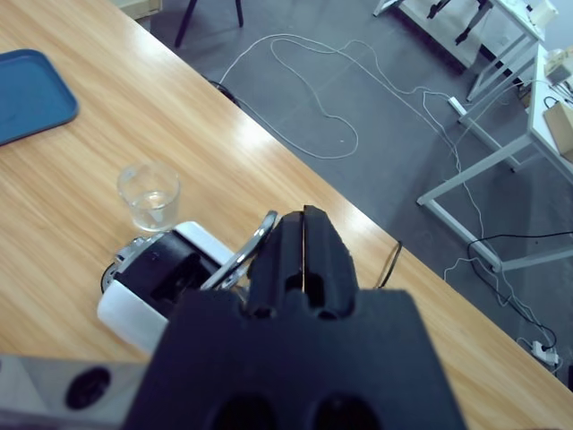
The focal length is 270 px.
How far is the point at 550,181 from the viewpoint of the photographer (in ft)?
9.046

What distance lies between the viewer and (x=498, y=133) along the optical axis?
262.5 centimetres

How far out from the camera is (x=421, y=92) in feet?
8.064

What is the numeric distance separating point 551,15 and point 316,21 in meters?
1.949

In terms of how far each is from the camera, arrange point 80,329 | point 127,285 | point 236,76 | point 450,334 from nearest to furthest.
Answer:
1. point 127,285
2. point 80,329
3. point 450,334
4. point 236,76

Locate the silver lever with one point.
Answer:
[246,252]

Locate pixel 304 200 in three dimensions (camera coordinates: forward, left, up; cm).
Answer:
(53.2, -2.2, 5.5)

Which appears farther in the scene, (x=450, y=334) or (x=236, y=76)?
(x=236, y=76)

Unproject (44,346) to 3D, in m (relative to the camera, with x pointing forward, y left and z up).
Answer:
(0.305, 0.295, -0.140)

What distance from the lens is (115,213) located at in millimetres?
393

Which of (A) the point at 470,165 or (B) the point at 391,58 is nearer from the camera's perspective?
(A) the point at 470,165

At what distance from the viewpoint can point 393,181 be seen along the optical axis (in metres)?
1.811

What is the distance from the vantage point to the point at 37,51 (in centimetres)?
43.1

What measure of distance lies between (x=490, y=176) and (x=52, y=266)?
290.5 centimetres

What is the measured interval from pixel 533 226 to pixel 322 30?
2484mm

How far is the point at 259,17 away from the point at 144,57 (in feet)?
6.329

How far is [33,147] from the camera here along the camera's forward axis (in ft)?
1.259

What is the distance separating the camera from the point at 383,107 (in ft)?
6.968
